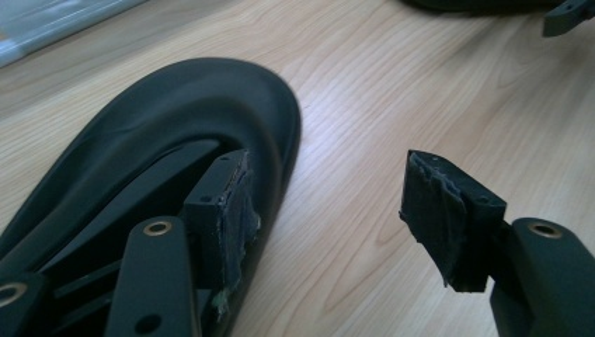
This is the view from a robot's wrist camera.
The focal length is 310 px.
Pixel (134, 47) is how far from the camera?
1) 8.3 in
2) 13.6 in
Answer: 1)
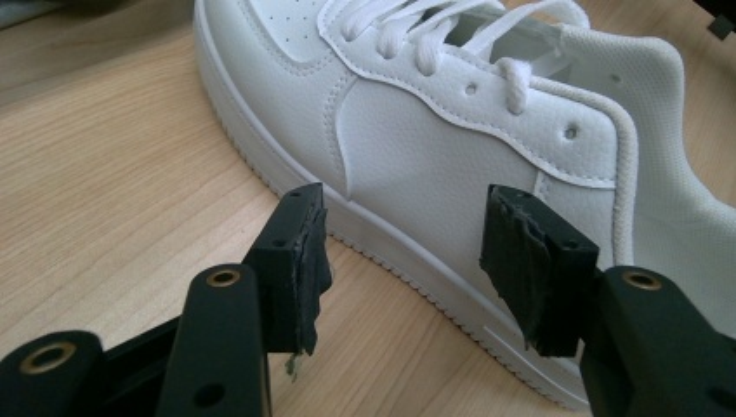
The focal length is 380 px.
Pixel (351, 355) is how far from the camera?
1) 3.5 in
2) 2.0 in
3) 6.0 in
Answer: 3)
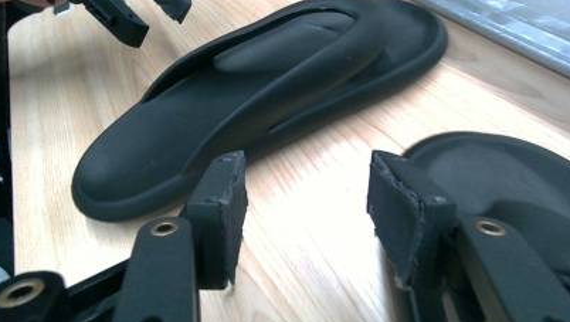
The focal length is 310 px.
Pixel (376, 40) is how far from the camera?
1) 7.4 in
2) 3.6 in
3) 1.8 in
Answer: 1)
